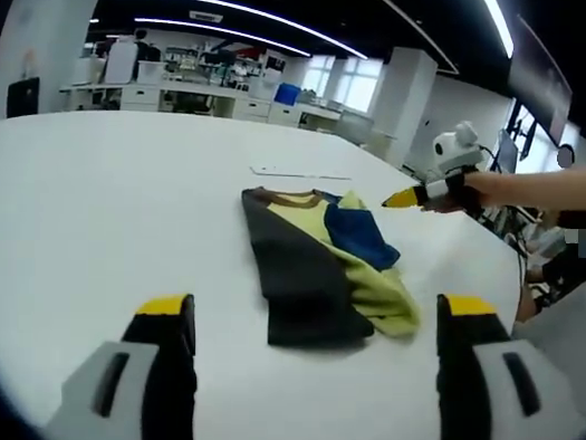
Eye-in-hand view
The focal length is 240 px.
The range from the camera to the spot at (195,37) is 453.7 cm.
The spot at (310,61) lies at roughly 597.5 cm from the camera.
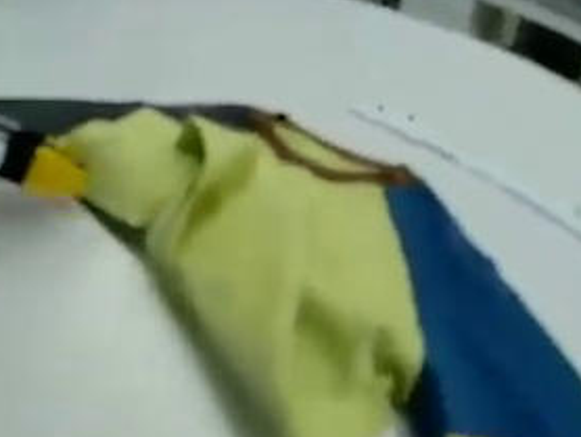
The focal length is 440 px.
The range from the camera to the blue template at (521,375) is 21.8 cm.
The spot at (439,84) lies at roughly 57.4 cm from the camera.
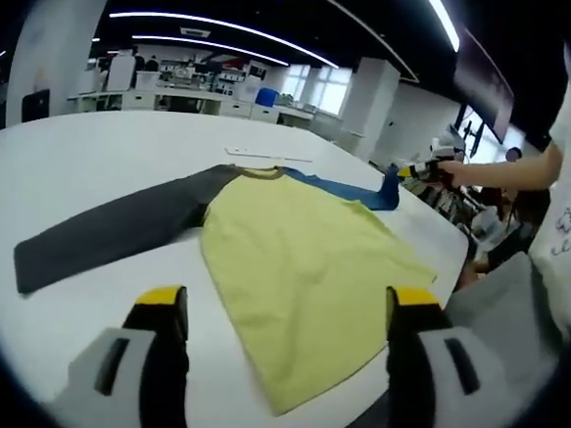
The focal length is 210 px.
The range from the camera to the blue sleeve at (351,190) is 56.0 cm.
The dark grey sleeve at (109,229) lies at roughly 19.3 cm from the camera.
